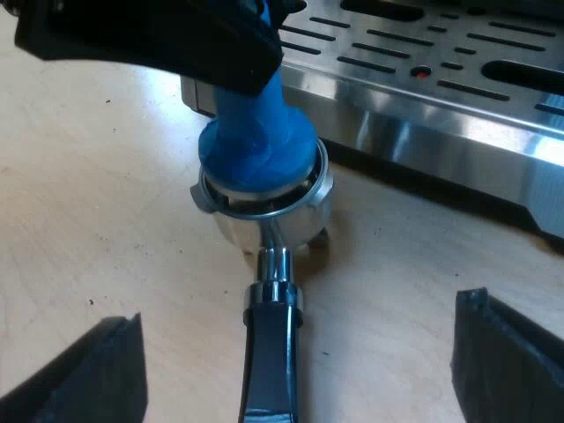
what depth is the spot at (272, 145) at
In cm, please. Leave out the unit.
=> 21.6
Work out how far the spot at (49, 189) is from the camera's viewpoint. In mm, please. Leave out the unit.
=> 359
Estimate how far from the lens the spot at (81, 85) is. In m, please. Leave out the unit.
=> 0.444
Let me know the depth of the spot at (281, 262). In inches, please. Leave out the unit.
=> 9.5
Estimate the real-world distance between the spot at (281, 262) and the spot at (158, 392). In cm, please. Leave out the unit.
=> 8.2
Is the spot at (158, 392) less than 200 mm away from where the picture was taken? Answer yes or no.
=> No.
